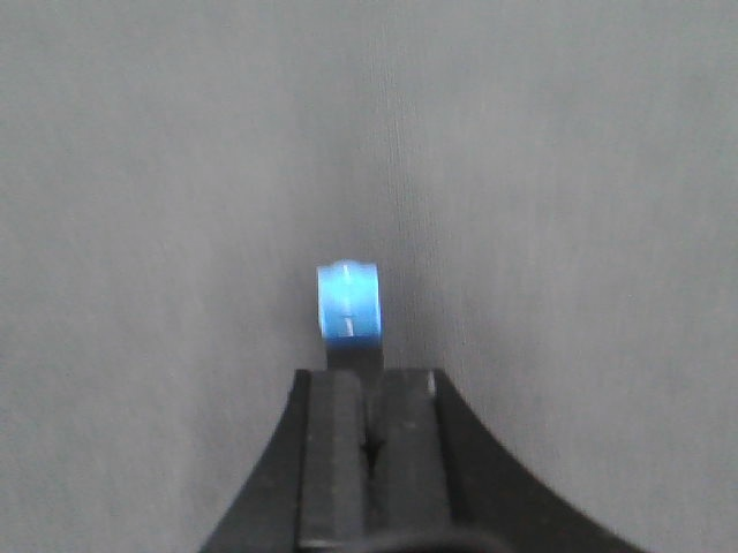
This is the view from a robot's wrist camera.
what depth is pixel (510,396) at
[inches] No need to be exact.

Approximately 12 in

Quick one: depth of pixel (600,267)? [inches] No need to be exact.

Approximately 13 in

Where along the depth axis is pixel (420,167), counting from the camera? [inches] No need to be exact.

Approximately 14 in

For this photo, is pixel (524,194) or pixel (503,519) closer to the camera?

Pixel (503,519)

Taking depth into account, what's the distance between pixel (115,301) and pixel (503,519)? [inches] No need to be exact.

Approximately 12 in

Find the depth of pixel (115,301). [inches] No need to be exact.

Approximately 13 in

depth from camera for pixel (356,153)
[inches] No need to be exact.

Approximately 14 in

